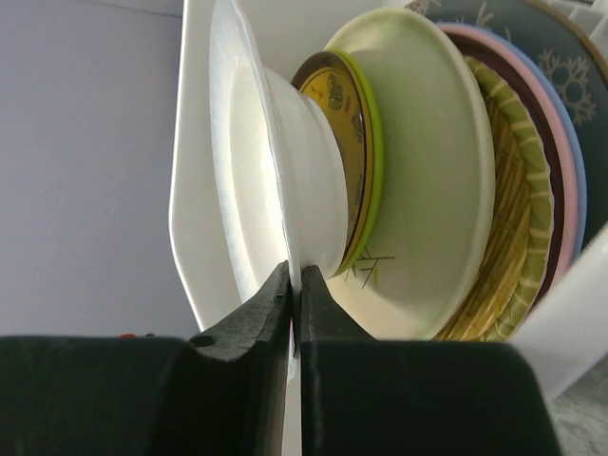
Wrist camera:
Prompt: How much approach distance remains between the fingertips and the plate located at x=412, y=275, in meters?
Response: Approx. 0.03 meters

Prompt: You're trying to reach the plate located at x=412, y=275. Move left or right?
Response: Right

